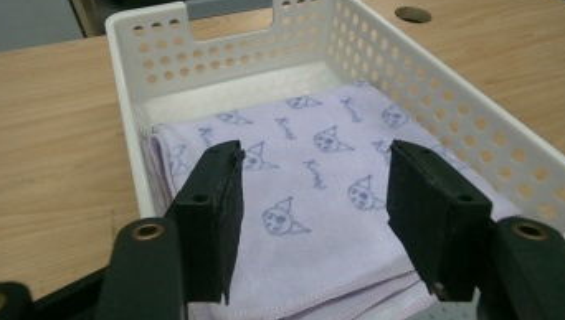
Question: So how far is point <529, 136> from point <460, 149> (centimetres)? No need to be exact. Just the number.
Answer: 5

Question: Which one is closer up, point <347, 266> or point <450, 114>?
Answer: point <347, 266>

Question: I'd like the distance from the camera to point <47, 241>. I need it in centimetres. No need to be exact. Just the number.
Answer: 24

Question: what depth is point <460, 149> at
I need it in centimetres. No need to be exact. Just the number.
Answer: 25

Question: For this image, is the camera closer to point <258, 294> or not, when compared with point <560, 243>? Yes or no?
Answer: No.

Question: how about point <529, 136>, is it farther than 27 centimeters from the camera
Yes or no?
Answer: No.

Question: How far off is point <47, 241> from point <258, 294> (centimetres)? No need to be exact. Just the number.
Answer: 15

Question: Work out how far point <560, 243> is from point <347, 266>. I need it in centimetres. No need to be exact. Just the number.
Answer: 15

